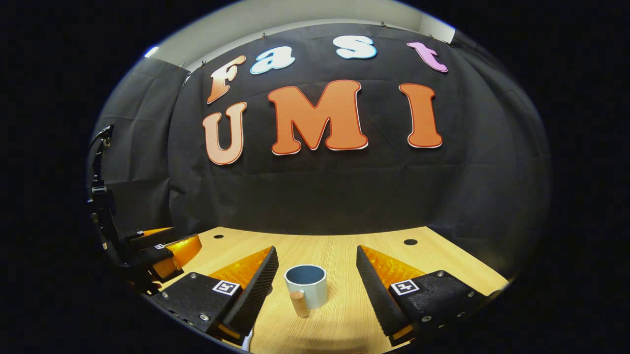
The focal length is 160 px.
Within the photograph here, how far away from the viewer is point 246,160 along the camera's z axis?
670mm

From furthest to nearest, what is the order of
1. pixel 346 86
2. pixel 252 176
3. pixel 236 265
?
1. pixel 252 176
2. pixel 346 86
3. pixel 236 265

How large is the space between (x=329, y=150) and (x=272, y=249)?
50.4cm

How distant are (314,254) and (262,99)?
0.76 meters

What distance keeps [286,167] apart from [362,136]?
329 millimetres

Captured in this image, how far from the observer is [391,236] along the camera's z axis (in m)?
0.57

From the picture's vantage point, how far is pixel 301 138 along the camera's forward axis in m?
0.60

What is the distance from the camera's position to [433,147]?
47.5 cm

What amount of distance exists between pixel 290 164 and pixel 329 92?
36.5 cm

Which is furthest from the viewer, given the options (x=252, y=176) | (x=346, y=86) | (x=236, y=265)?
(x=252, y=176)

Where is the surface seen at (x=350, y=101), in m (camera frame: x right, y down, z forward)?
(0.126, -0.341, 0.512)

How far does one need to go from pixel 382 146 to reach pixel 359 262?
0.51 meters

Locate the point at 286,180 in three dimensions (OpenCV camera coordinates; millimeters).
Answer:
(-124, -3, 646)

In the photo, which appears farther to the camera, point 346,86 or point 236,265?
point 346,86

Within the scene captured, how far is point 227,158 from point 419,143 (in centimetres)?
85.9

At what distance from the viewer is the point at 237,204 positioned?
28.99 inches

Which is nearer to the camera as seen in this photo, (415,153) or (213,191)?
(415,153)

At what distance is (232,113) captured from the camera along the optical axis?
63.6cm

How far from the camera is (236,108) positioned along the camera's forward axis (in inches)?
24.64

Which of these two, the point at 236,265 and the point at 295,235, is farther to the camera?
the point at 295,235

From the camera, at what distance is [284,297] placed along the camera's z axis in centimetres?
27.0

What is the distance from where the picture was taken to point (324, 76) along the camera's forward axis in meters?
0.51

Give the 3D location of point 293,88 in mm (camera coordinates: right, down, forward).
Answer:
(-96, -439, 550)
